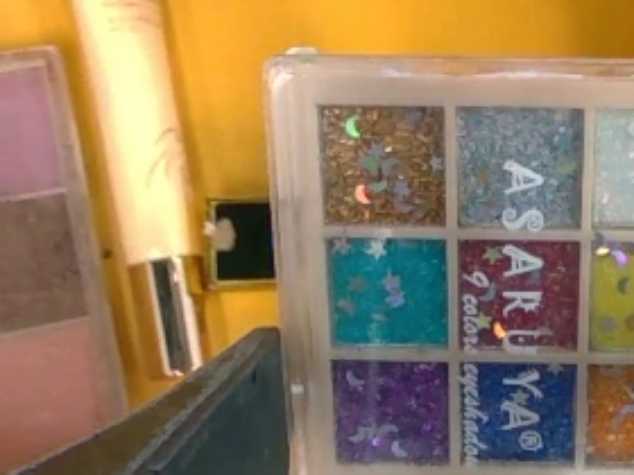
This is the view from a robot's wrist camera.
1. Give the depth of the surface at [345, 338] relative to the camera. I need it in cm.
13.6
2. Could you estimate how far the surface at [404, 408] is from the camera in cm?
13.5
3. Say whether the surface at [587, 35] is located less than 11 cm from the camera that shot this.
No.
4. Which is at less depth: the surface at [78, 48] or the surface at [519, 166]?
surface at [519, 166]
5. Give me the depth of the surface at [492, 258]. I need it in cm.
12.8
